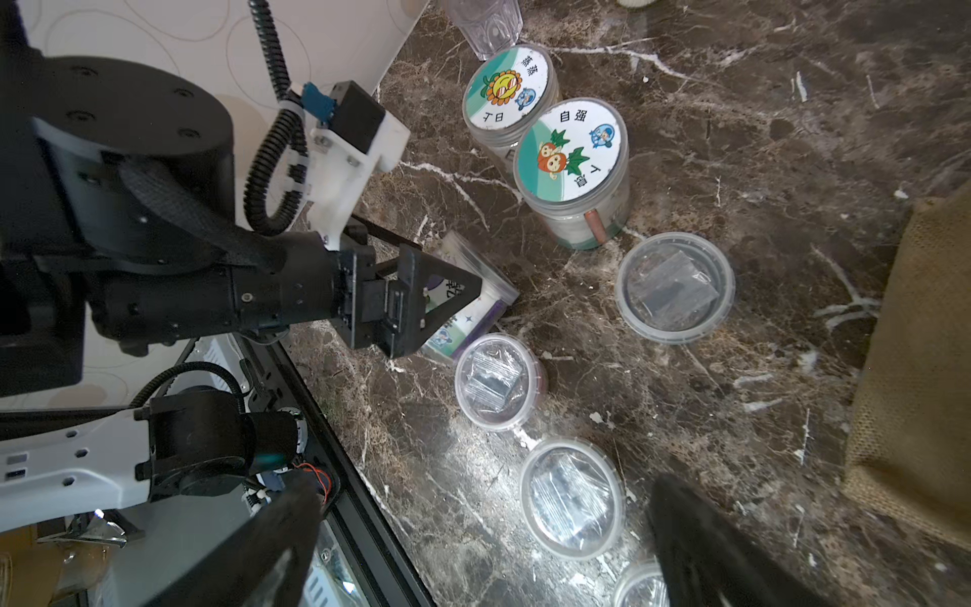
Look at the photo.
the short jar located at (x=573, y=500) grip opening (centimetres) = 6.7
